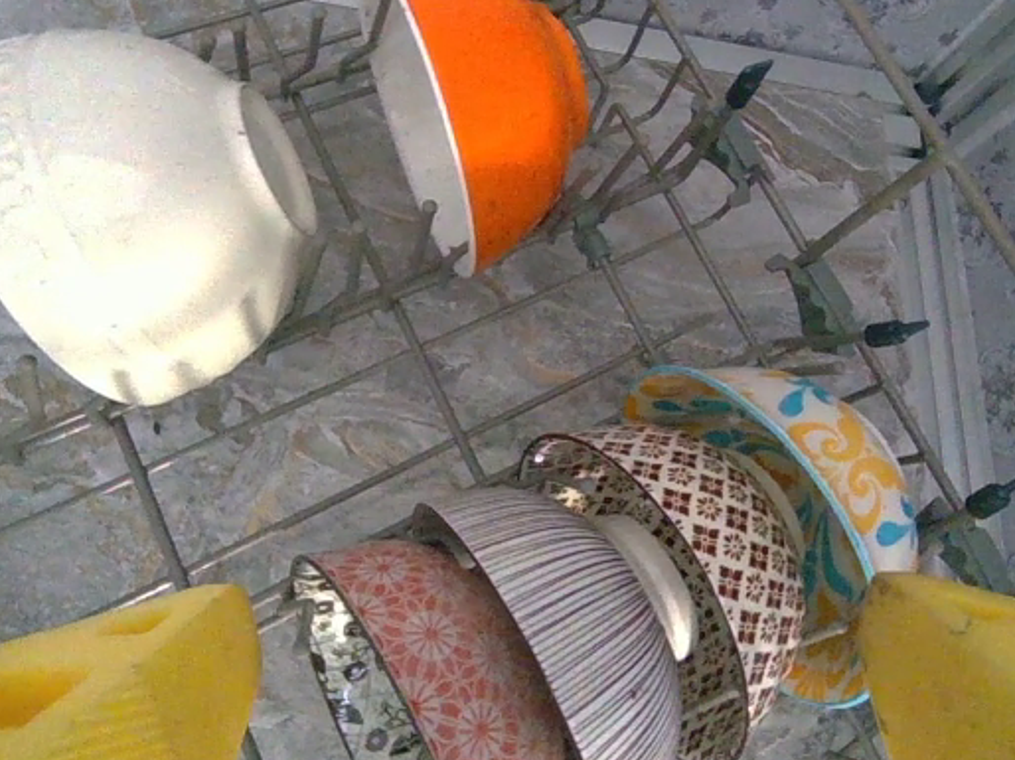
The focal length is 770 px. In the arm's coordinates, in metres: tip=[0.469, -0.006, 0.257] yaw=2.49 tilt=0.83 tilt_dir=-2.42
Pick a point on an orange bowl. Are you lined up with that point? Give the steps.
Orange bowl: pixel (500, 87)
Where the gripper would land if it went straight down: (467, 622)
Offset right in the picture ≈ 0.003 m
Offset up in the picture ≈ 0.144 m
Picture right, in the arm's axes = (cos(yaw), sin(yaw)) = (cos(2.49), sin(2.49)) = (-0.795, 0.606)
Picture up, in the arm's axes = (-sin(yaw), cos(yaw)) = (-0.606, -0.795)
Move = offset right * picture right + offset up * picture up = 0.003 * (-0.795, 0.606) + 0.144 * (-0.606, -0.795) = (-0.090, -0.113) m
Target = tip + move = (0.469, -0.006) + (-0.090, -0.113) = (0.379, -0.119) m
Length of the move = sqrt((-0.090)^2 + (-0.113)^2) = 0.144 m
Lined up (within 0.02 m)? 0.144 >= 0.02, so no
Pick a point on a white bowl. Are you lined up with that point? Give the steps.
White bowl: pixel (115, 206)
Where the gripper would land if it went straight down: (467, 622)
Offset right in the picture ≈ -0.093 m
Offset up in the picture ≈ 0.097 m
Picture right, in the arm's axes = (cos(yaw), sin(yaw)) = (cos(2.49), sin(2.49)) = (-0.795, 0.606)
Picture up, in the arm's axes = (-sin(yaw), cos(yaw)) = (-0.606, -0.795)
Move = offset right * picture right + offset up * picture up = -0.093 * (-0.795, 0.606) + 0.097 * (-0.606, -0.795) = (0.015, -0.133) m
Target = tip + move = (0.469, -0.006) + (0.015, -0.133) = (0.484, -0.139) m
Length of the move = sqrt(0.015^2 + (-0.133)^2) = 0.134 m
Lined up (within 0.02 m)? 0.134 >= 0.02, so no
